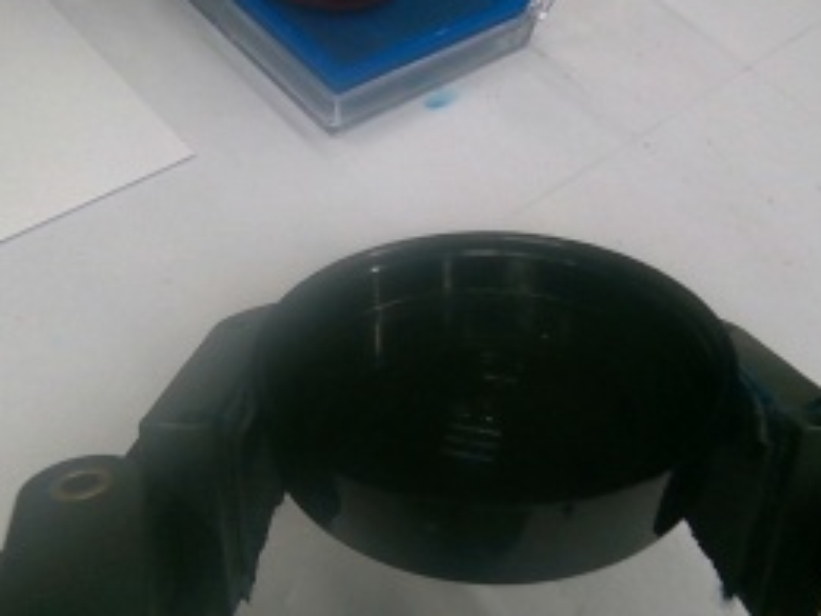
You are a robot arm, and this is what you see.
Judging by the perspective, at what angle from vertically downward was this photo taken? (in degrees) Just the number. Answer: 36
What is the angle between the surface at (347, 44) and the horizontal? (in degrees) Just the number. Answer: 2
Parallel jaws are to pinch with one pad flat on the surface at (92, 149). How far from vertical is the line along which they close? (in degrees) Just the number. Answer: 1
